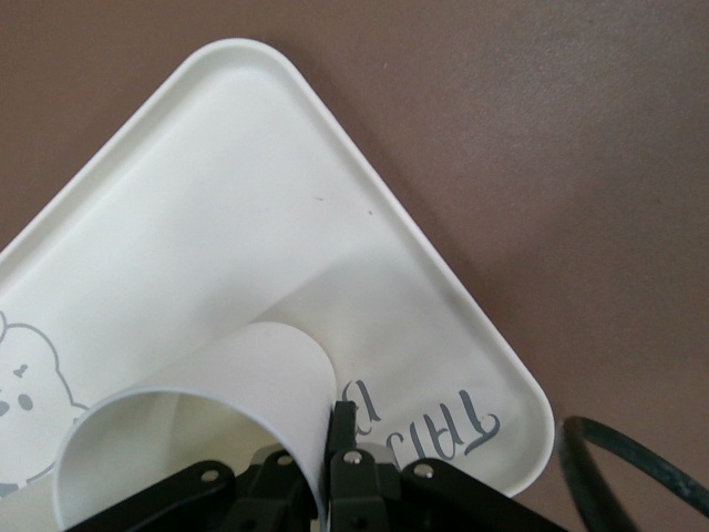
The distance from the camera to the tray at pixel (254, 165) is 181 millimetres.
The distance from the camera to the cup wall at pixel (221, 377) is 117 millimetres.
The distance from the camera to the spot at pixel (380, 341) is 182 millimetres.
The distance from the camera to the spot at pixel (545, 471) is 179 millimetres.
